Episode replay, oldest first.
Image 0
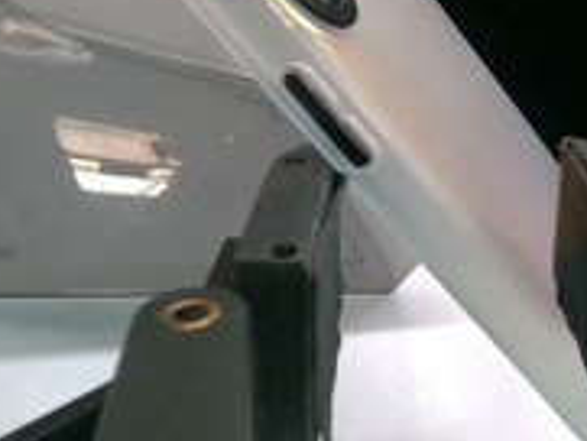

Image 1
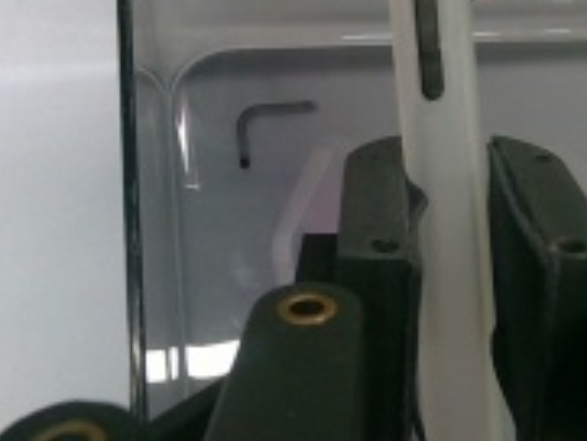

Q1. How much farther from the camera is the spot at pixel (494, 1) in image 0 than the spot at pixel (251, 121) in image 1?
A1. 49.7 in

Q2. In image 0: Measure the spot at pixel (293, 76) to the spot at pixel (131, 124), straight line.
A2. 4.5 in

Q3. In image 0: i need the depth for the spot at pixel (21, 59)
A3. 6.6 in

